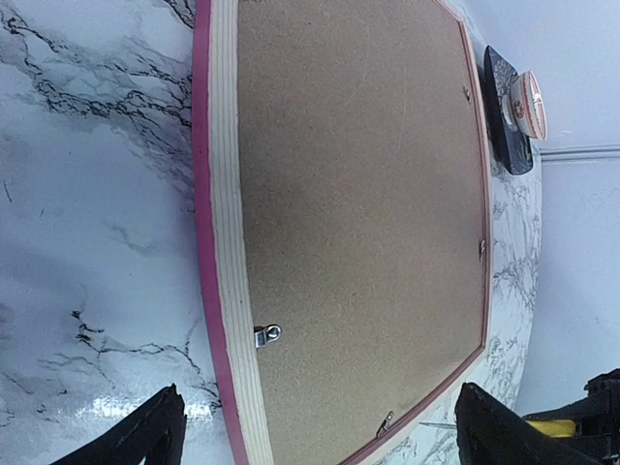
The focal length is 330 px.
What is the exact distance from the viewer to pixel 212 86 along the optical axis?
0.408 ft

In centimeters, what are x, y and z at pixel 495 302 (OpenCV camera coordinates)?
(26.0, 9.2, 42.1)

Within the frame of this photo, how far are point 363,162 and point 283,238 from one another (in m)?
0.075

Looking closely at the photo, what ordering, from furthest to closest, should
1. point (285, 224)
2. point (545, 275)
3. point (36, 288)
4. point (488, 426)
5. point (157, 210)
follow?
point (545, 275)
point (285, 224)
point (157, 210)
point (36, 288)
point (488, 426)

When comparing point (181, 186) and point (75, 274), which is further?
point (181, 186)

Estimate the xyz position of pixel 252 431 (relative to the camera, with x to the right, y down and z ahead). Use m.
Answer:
(-0.032, 0.095, 0.140)

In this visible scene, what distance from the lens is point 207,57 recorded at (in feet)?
0.400

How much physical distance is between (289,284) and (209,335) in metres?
0.046

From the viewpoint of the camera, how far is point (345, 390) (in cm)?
19.1

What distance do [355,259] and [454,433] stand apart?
13.33 inches

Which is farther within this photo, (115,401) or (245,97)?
(245,97)

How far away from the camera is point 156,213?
0.417 ft

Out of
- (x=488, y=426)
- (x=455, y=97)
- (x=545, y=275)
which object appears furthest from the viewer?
(x=545, y=275)

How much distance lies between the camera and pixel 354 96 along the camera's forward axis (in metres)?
0.190

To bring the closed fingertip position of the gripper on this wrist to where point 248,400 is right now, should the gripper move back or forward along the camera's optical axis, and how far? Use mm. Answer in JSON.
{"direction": "forward", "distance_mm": 45}

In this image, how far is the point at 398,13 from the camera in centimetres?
22.7

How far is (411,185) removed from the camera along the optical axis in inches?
9.14

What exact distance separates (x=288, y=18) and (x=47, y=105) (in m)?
0.130

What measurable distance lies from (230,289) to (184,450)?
9.0 centimetres

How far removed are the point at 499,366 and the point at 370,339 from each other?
1.365ft

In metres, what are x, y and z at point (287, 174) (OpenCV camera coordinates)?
(-0.014, -0.032, 0.158)

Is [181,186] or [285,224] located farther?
[285,224]

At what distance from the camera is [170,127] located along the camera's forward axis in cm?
12.9

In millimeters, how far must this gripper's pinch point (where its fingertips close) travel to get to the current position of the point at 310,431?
101

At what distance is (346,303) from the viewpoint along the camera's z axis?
188mm

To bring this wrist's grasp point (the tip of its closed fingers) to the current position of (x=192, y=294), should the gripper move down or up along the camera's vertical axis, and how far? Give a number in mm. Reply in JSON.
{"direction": "up", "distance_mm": 28}

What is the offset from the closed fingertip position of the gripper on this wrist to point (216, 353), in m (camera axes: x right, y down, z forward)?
(-0.047, -0.001, 0.046)
